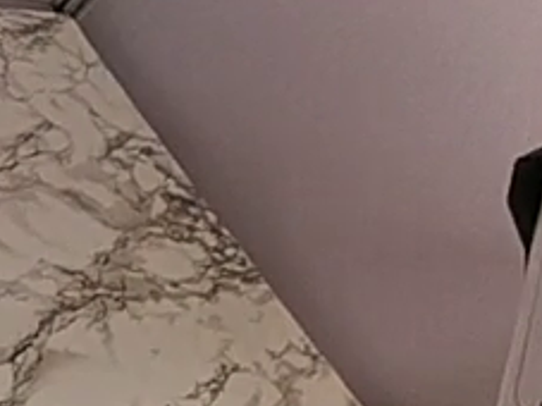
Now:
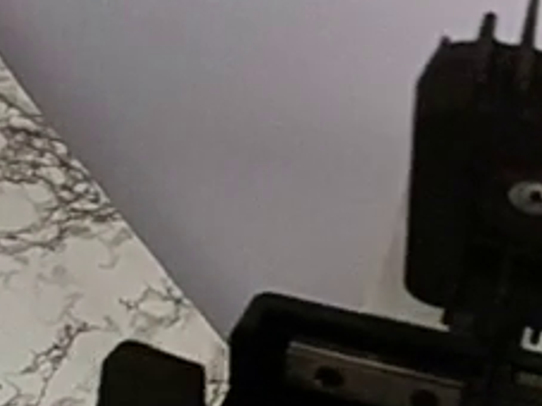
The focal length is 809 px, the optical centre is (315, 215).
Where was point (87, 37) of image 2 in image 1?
[236, 119]
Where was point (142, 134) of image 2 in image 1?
[285, 208]
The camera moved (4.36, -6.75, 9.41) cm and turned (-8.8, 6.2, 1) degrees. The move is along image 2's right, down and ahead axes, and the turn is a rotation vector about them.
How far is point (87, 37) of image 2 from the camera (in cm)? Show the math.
Match in image 1: (236, 119)
Lens distortion: too large to triangulate
Depth ≈ 82.6 cm
